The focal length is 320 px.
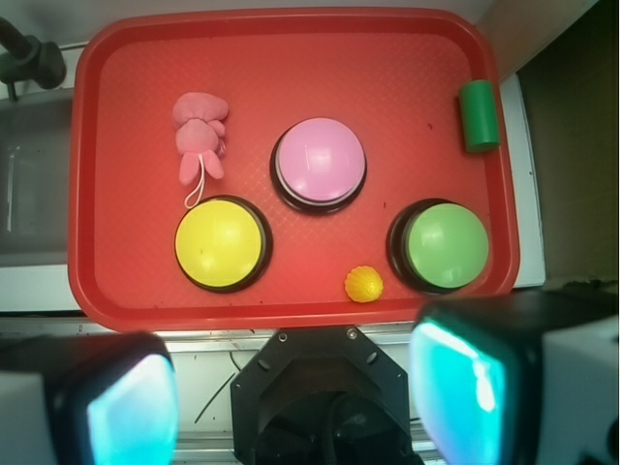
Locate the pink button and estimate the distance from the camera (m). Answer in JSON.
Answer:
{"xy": [320, 163], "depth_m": 0.264}

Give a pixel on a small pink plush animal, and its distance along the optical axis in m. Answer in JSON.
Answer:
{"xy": [200, 133], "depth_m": 0.259}

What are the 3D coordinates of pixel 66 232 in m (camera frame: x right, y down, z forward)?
(-0.214, -0.005, 0.289)

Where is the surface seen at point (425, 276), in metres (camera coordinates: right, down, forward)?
(0.107, 0.032, 0.258)

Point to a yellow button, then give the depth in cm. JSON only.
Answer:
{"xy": [222, 242], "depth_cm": 25.3}

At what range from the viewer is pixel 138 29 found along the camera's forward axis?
0.290m

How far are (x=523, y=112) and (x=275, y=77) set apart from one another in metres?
0.255

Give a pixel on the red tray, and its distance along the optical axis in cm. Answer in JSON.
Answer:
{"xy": [126, 281], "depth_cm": 28.3}

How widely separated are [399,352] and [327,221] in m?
0.134

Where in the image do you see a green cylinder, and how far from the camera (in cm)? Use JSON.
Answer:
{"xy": [479, 114], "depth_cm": 27.7}

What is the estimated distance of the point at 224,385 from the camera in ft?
0.922

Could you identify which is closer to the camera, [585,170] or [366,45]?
[585,170]

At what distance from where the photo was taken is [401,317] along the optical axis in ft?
0.891

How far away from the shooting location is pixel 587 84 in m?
0.235

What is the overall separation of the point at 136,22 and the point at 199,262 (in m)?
0.240

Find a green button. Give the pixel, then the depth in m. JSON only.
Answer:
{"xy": [444, 245], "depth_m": 0.257}

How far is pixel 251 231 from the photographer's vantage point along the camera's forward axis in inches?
10.11

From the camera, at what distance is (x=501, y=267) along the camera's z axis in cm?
28.7

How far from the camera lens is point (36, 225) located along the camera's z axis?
0.289 meters

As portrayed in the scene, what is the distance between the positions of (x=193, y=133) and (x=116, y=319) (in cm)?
17.2

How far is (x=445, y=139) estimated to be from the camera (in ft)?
0.982
